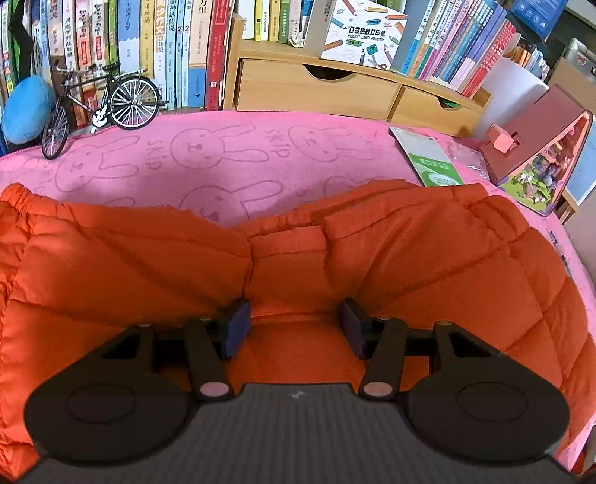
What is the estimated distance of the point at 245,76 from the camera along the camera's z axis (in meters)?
0.277

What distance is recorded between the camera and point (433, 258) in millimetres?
134

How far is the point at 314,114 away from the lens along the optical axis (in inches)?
13.73

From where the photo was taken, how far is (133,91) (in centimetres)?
25.4

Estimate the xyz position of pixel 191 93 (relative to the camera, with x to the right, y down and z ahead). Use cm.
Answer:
(-13.6, -19.1, 30.5)

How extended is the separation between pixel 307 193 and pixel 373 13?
254mm

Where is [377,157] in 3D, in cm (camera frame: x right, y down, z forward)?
(10.0, -10.5, 32.8)

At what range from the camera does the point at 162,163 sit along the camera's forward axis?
0.242m

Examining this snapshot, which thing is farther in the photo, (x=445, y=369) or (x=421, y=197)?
(x=421, y=197)

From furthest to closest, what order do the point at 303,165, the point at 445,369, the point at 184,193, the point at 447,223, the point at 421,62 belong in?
the point at 421,62 → the point at 303,165 → the point at 184,193 → the point at 447,223 → the point at 445,369

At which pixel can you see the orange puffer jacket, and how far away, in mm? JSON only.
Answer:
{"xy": [428, 268], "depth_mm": 132}

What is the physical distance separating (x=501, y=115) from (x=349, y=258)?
52.1cm

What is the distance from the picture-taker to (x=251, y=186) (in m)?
0.247

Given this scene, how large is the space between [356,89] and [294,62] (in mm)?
98

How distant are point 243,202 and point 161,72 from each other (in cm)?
21.7

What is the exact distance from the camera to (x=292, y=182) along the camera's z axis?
0.261 metres

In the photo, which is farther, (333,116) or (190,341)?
(333,116)

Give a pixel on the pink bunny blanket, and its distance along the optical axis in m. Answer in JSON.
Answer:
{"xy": [231, 156], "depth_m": 0.267}

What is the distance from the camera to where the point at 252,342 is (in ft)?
0.412
